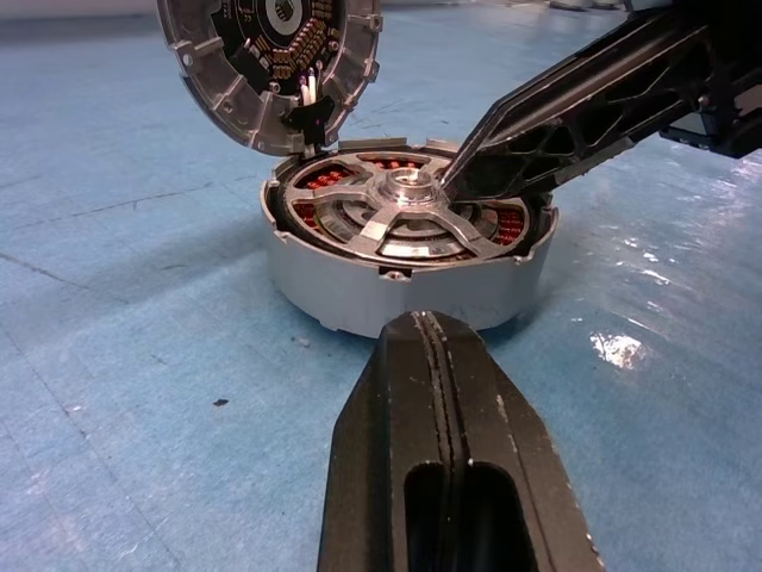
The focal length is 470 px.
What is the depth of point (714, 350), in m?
0.148
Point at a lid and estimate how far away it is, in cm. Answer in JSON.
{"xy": [247, 53], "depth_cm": 14.6}
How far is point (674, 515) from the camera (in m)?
0.104
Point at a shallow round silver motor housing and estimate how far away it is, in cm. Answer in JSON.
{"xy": [369, 243], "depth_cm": 13.1}
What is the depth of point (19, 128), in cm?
26.2
